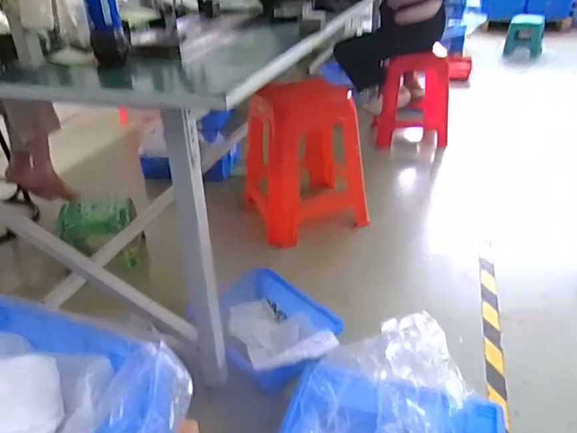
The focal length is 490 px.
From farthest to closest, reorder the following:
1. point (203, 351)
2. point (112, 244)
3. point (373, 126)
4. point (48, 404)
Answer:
point (373, 126)
point (112, 244)
point (203, 351)
point (48, 404)

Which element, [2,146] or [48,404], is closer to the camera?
[48,404]

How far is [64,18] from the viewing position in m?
1.086

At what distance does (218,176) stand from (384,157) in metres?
0.915

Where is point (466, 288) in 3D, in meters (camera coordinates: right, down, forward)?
(0.547, 0.223, 1.501)

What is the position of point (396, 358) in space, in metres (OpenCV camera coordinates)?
(0.228, 0.298, 1.024)

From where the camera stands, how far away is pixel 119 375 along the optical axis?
0.736 meters

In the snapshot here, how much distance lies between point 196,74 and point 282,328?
741mm

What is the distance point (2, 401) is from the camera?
0.681 metres

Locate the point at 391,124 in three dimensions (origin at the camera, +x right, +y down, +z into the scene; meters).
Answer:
(0.542, -0.483, 2.564)

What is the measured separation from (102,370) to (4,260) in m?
1.324

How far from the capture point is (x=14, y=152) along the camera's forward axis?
5.928ft

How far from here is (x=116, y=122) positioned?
2.243 m

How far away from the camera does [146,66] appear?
1295 millimetres

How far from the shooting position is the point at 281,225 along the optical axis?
1.689 m

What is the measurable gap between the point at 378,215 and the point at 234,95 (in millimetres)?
1954

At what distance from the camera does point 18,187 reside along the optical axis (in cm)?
189.0

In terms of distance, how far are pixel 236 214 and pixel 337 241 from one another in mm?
521

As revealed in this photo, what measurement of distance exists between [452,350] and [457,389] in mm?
365

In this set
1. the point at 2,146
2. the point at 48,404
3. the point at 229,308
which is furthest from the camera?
the point at 2,146

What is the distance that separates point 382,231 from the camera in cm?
258.4

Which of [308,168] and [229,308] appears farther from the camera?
[308,168]

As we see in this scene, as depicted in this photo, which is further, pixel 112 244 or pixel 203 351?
pixel 112 244
